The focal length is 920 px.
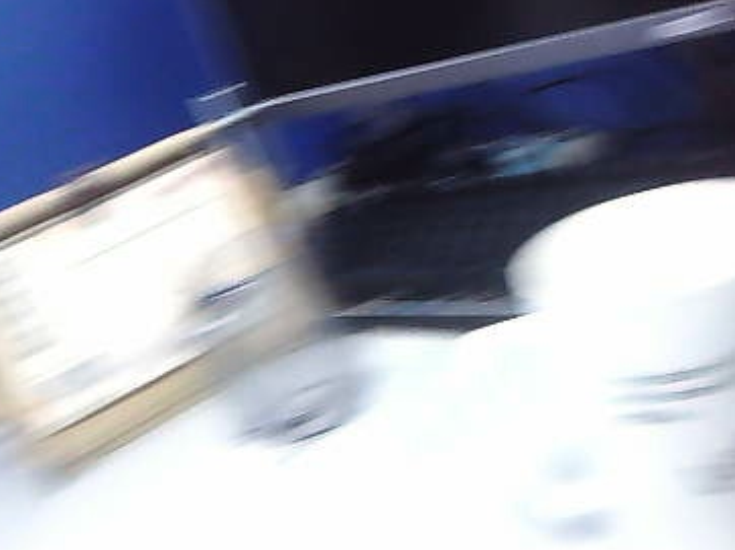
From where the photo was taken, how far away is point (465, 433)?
459 mm

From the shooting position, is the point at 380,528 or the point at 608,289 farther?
the point at 380,528

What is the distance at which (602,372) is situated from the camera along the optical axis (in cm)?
29.0

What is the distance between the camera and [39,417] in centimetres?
55.3

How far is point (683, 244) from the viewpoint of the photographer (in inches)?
12.81

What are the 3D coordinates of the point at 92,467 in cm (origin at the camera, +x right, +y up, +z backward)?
(-16.7, -11.7, -56.2)

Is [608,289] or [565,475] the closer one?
[608,289]

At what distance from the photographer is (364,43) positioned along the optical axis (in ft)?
1.884

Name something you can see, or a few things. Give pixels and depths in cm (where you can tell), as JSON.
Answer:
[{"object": "white mug", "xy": [685, 364], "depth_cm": 28.3}, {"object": "clear cup", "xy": [299, 396]}]

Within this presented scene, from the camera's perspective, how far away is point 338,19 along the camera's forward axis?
1.886ft

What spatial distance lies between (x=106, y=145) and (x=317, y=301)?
33.4 cm

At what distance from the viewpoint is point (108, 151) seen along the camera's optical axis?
84.6 centimetres

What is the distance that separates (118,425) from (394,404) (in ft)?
0.592

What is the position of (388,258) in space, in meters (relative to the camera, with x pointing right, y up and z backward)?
(0.014, 0.011, -0.600)

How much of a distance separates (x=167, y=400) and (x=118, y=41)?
1.345 feet

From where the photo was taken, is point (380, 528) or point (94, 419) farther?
point (94, 419)

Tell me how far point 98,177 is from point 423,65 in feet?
0.710

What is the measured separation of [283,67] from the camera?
2.017ft
